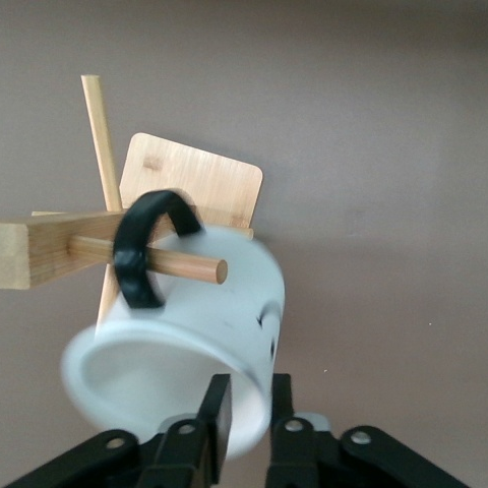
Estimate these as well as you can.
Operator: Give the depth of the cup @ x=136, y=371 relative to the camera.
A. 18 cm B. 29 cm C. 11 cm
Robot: A
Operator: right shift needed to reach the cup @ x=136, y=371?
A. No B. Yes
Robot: A
